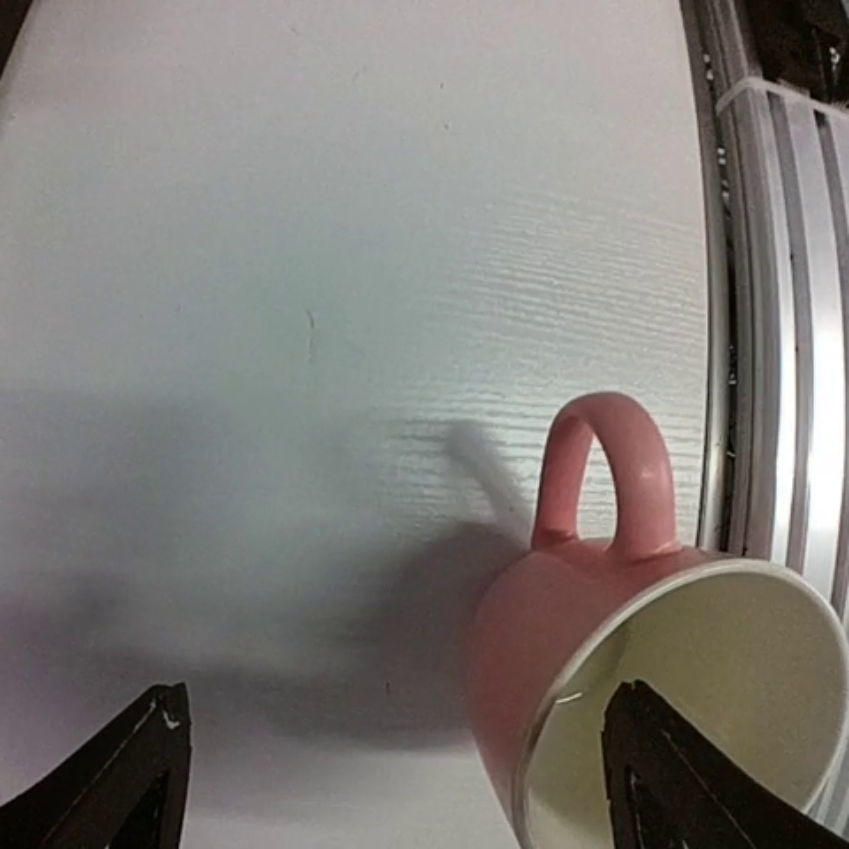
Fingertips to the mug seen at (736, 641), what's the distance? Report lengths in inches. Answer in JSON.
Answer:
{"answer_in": 3.7}
